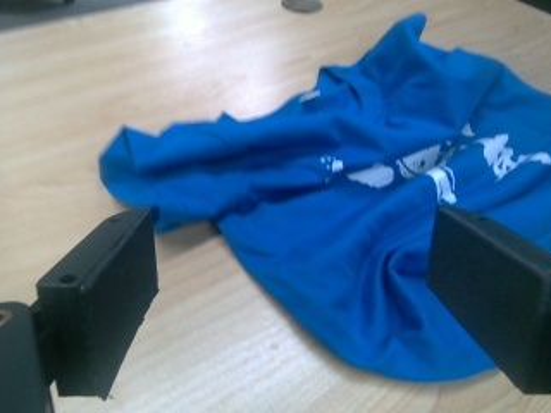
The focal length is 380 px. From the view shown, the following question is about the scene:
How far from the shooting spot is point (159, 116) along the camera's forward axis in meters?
0.29

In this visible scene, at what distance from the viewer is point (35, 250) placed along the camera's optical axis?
210 mm

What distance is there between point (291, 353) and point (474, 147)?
0.648 feet

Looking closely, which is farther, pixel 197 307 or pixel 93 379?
pixel 197 307

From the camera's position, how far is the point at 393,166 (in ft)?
0.87

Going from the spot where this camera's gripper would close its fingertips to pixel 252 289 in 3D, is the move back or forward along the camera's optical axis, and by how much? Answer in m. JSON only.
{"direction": "forward", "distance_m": 0.092}

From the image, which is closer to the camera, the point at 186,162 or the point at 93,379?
the point at 93,379

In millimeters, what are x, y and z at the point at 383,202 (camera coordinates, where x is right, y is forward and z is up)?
(65, 233, 3)

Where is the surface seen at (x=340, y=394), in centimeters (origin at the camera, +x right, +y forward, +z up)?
(3.0, 17.6, -8.8)

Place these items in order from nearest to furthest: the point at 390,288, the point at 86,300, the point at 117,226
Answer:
the point at 86,300, the point at 117,226, the point at 390,288

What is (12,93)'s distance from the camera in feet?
0.98

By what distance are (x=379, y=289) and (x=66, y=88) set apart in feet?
0.97

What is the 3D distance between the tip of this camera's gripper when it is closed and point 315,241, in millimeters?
112

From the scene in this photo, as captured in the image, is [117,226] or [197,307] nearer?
[117,226]

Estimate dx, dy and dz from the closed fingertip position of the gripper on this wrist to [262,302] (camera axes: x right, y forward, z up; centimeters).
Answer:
(-1.0, 8.8, -4.4)

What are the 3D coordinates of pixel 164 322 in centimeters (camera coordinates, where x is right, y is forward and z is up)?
(-5.8, 19.0, -6.0)

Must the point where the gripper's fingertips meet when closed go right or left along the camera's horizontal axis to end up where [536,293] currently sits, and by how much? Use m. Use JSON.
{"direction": "right", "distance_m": 0.043}

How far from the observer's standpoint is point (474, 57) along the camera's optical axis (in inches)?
12.42

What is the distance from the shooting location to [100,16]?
1.279ft

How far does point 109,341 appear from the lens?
70 millimetres

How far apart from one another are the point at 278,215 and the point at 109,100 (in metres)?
0.18

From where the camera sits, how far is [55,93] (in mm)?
302

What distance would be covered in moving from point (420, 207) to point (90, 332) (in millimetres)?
214

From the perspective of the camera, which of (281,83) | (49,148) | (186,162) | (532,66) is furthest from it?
(532,66)

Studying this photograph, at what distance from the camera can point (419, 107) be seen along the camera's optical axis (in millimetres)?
303

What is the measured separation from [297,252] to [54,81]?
0.26 meters

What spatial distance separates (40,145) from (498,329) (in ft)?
0.97
